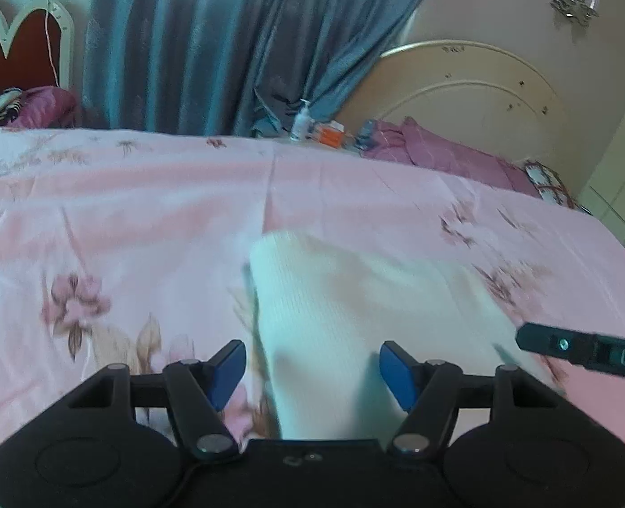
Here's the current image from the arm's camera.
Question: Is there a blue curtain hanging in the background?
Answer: Yes, there is.

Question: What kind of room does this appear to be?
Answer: A bedroom

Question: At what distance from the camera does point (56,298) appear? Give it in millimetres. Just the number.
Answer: 171

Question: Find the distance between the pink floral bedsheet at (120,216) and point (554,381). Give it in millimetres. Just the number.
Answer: 417

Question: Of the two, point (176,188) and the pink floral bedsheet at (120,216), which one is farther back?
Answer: point (176,188)

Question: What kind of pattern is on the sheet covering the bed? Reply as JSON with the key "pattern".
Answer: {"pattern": "floral"}

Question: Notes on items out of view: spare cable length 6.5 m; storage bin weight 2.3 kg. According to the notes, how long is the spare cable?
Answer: 6.5 m

